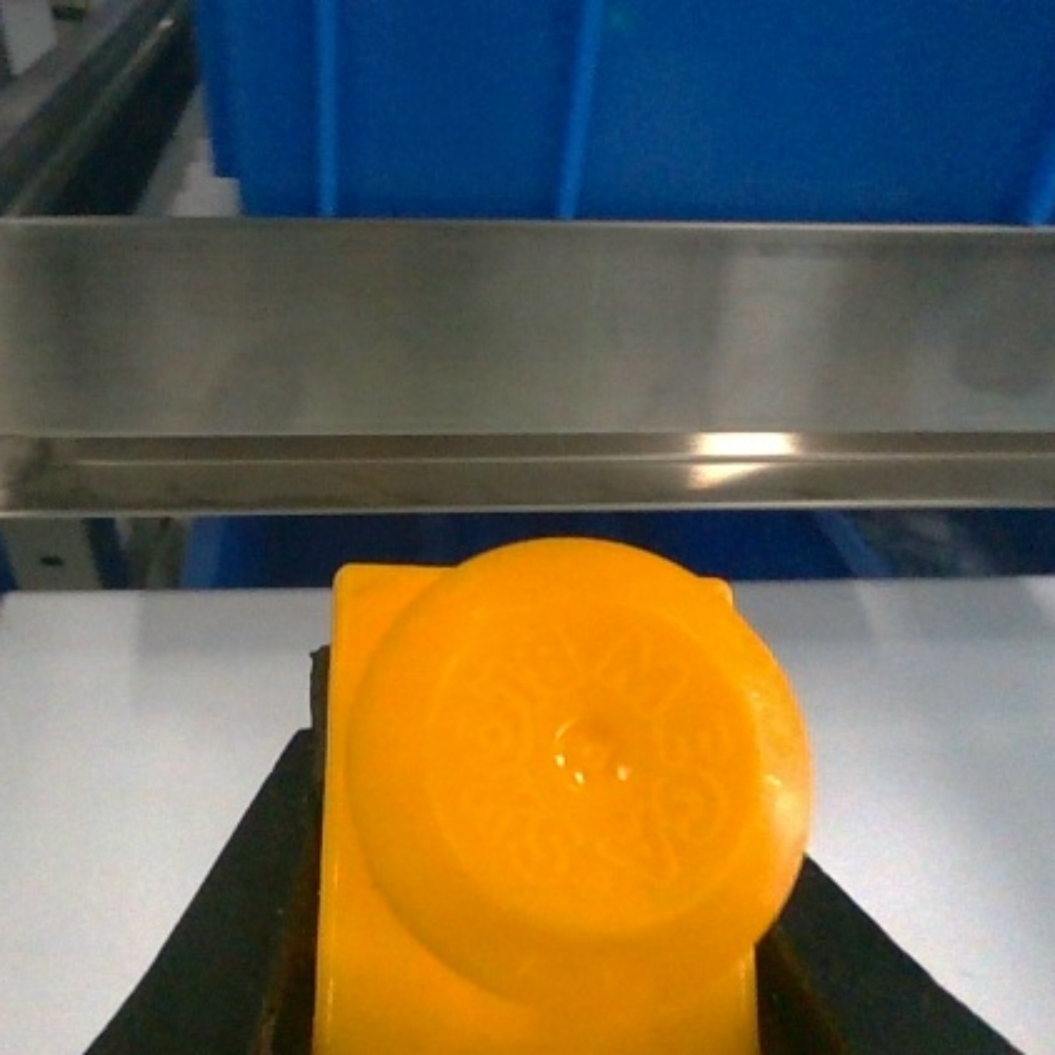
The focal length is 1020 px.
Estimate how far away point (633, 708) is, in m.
0.064
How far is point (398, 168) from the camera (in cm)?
27.3
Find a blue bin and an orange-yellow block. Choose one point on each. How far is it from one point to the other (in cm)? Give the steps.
Blue bin: pixel (496, 71), depth ≈ 25.9 cm
Orange-yellow block: pixel (566, 746), depth ≈ 6.4 cm
Gap in the image plane ≈ 13.6 cm
Depth gap = 25.9 - 6.4 = 19.5 cm
Total distance = sqrt(gap in the image plane^2 + depth gap^2) = sqrt(13.6^2 + 19.5^2) = 23.8 cm
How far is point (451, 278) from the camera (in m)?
0.280
